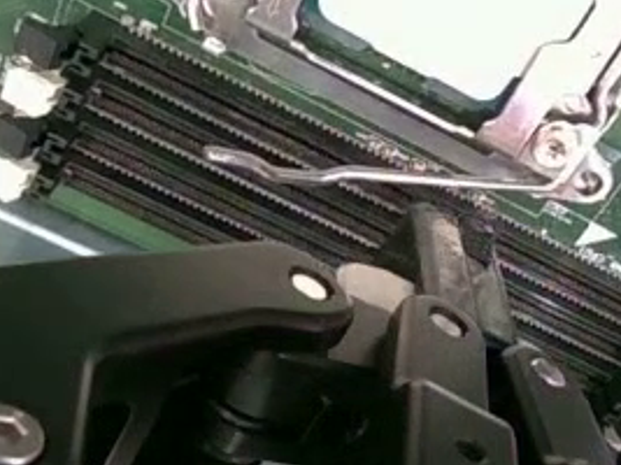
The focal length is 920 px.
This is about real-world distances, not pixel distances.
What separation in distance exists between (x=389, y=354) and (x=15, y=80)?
3.97 inches

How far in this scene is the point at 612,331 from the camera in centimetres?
20.3

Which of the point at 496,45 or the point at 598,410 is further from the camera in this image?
the point at 598,410

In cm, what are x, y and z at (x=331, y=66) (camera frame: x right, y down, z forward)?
(0.4, -3.2, 18.0)

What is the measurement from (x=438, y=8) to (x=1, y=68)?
9.0 cm

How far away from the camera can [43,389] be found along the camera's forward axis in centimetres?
7.7

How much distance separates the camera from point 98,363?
3.33 inches

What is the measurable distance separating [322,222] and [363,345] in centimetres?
8.7

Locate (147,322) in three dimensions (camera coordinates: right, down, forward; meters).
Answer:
(-0.016, 0.009, 0.092)

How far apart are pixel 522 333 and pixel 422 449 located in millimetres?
126

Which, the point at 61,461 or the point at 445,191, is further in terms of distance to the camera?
the point at 445,191

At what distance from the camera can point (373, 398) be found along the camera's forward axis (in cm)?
10.5

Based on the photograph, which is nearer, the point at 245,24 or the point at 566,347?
the point at 245,24

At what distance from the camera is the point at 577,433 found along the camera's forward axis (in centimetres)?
11.0

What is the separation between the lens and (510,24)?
16.8 cm

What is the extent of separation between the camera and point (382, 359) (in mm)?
112

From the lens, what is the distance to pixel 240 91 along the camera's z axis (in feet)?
0.617

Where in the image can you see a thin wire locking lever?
(317, 175)
